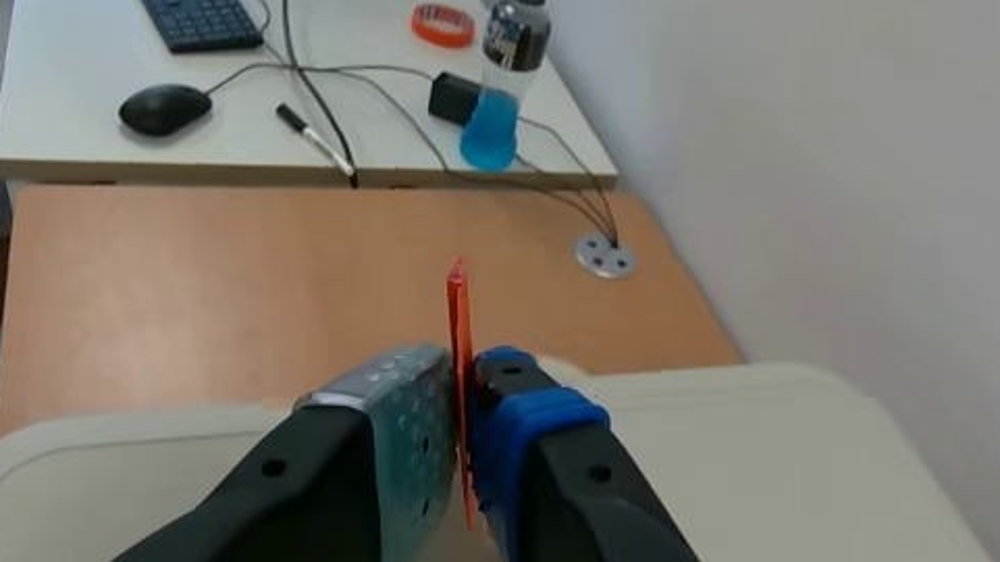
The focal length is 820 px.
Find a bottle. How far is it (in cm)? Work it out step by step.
Pixel: (516, 36)
Edge pixels: (485, 66), (533, 78)
Apparent span = √((533 − 485)² + (78 − 66)²) = 49 px
Physical span ≈ 5.6 cm
Depth = focal length × physical span / apparent span = 820 × 5.6 / 49 = 93.7 cm
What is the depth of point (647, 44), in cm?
101.2
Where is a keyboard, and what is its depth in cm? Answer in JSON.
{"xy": [198, 15], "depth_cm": 101.8}
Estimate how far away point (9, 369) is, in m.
0.647
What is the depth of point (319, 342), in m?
0.754
